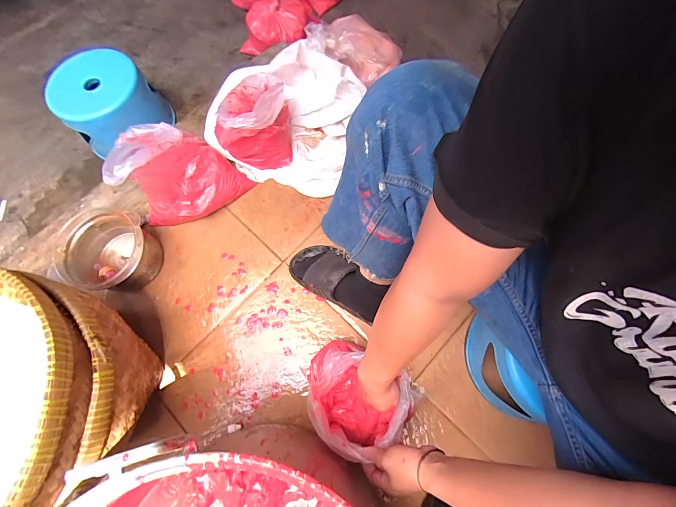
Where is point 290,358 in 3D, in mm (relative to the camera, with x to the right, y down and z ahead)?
(-101, 221, 661)

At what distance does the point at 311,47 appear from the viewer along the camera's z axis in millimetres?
733

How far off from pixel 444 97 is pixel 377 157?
8.3 cm

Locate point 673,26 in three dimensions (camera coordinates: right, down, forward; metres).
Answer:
(0.189, -0.128, 0.176)

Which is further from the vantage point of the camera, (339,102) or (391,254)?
(339,102)

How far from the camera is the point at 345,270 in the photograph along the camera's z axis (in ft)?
2.087

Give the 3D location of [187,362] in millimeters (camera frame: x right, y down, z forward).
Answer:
(-318, 232, 664)

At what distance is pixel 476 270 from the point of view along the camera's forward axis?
287 mm

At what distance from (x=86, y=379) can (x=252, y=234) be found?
0.403 metres

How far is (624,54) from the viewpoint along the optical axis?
0.620 feet

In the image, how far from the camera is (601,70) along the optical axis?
196 mm

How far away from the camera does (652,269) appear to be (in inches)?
7.34

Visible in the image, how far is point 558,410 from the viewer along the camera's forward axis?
0.371 metres

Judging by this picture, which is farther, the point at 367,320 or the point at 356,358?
the point at 367,320

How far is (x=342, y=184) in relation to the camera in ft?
1.467

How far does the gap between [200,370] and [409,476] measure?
45.4 cm

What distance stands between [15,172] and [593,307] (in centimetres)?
119.9

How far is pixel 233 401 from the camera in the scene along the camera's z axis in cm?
63.9

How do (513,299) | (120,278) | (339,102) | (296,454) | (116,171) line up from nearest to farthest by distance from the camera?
1. (513,299)
2. (296,454)
3. (116,171)
4. (120,278)
5. (339,102)

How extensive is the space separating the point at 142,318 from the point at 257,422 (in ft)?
1.113

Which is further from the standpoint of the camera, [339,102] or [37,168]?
[37,168]

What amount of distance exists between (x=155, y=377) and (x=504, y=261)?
26.00 inches

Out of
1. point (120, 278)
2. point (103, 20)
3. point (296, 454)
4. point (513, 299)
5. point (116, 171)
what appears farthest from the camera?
point (103, 20)
